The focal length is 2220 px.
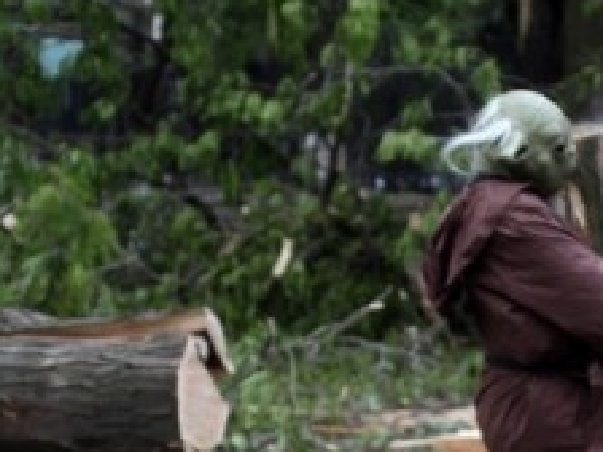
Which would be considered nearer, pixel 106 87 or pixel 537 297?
pixel 537 297

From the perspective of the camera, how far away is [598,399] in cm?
590

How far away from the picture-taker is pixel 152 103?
14.0 metres

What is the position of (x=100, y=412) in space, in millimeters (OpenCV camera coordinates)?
(-613, 573, 6841)

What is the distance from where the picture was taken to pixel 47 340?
7.27 meters

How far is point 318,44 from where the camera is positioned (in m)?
13.5

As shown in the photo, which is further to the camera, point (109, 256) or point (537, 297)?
point (109, 256)

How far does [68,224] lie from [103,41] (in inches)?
113

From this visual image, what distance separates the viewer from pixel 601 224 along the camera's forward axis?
20.0 feet

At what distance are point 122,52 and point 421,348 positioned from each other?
2604 mm

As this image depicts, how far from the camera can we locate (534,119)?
595 cm

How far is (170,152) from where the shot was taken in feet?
43.6

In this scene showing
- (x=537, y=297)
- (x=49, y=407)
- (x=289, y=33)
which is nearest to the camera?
(x=537, y=297)

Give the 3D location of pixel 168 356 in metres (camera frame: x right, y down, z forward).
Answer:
(-0.41, 0.40, 6.89)

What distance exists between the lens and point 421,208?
543 inches

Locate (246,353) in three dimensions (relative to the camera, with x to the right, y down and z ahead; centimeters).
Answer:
(-25, 57, 998)

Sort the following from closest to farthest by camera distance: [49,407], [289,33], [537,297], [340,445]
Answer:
[537,297] < [49,407] < [340,445] < [289,33]

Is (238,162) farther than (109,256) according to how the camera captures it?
Yes

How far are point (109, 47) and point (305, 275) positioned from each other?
69.5 inches

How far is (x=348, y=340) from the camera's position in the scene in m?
12.0

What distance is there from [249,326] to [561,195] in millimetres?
7002

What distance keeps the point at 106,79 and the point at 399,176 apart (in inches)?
83.1

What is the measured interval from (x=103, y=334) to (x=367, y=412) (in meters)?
4.54
